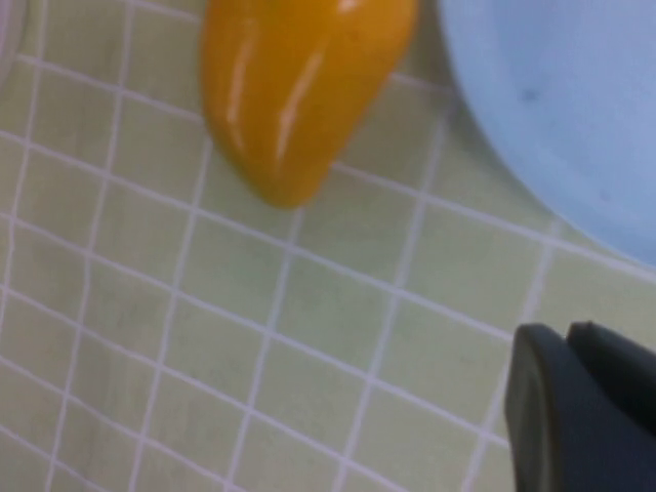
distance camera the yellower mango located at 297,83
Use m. 0.216
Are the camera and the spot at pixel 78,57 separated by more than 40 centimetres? Nope
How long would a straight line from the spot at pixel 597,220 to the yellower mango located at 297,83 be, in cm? 11.5
